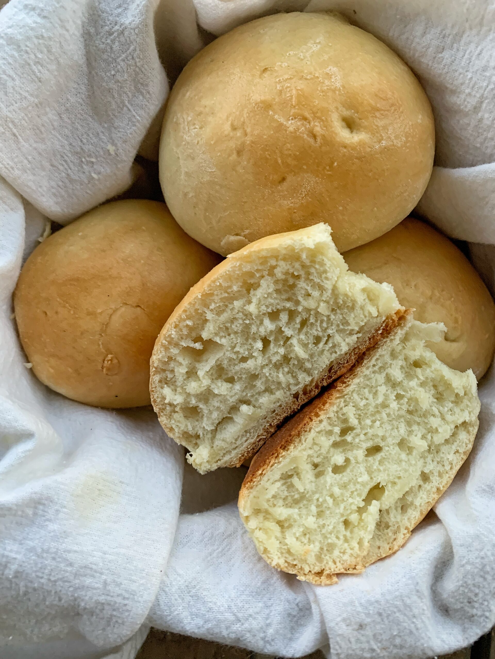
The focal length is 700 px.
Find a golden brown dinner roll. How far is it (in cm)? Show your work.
Position in the image: (294, 134)
Endpoints: (159, 154), (431, 114)
Size in pixels = √((431 − 159)² + (154 − 114)²) = 275 px
True size ≈ 8.8 cm
Distance = focal length × true size ÷ size in pixels = 700 × 8.8 ÷ 275 = 22.4 cm
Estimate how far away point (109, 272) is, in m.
0.249
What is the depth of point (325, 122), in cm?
21.8
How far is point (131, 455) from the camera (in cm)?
25.1
